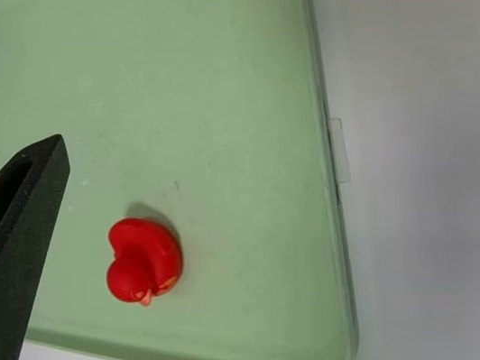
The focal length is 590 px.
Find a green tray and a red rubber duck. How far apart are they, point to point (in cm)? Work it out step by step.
Green tray: pixel (132, 47), depth ≈ 34.7 cm
Red rubber duck: pixel (144, 272), depth ≈ 33.1 cm
Offset across the image ≈ 13.2 cm
Depth offset = 34.7 − 33.1 = 1.6 cm
Straight-line distance = √(offset across the image² + depth offset²) = √(13.2² + 1.6²) = 13.3 cm
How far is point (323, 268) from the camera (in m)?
0.292
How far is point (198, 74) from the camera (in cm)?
32.0
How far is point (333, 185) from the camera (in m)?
0.279
